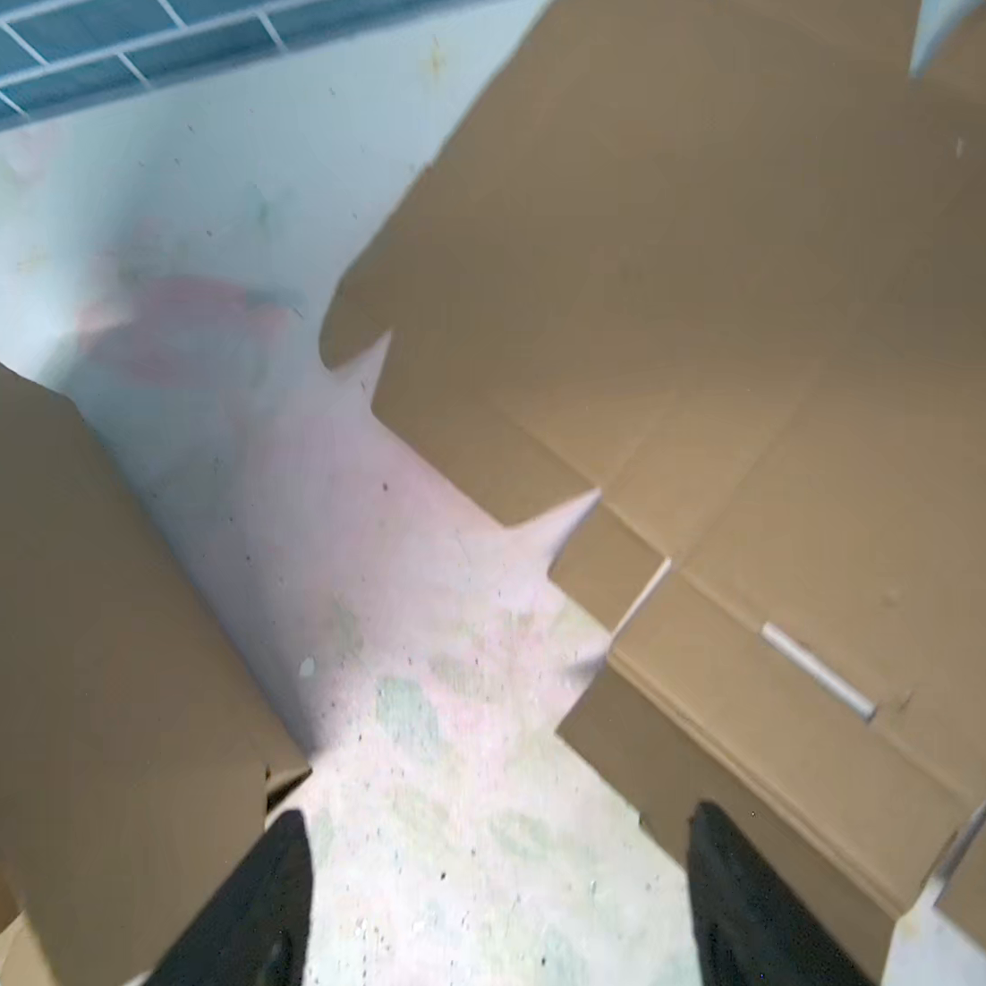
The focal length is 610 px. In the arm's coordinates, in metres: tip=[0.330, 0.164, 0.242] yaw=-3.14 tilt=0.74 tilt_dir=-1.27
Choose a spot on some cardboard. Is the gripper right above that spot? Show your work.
Cardboard: pixel (776, 290)
Spot straight below the gripper: (597, 708)
Gap right in the image ~ 0.102 m
Gap up in the image ~ 0.200 m
Image right, in the arm's axes = (cos(yaw), sin(yaw)) = (cos(-3.14), sin(-3.14)) = (-1.000, -0.002)
Image up, in the arm's axes = (-sin(yaw), cos(yaw)) = (0.002, -1.000)
Move = gap right * image right + gap up * image up = 0.102 * (-1.000, -0.002) + 0.200 * (0.002, -1.000) = (-0.102, -0.200) m
New position = tip + move = (0.330, 0.164) + (-0.102, -0.200) = (0.228, -0.036) m
Length of the move = sqrt((-0.102)**2 + (-0.200)**2) = 0.225 m
Lined up (within 0.02 m)? 0.225 >= 0.02, so no
